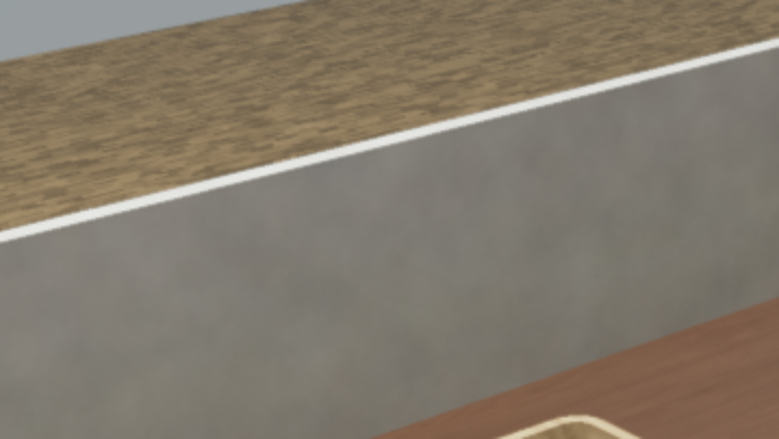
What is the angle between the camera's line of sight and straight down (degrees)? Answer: 72
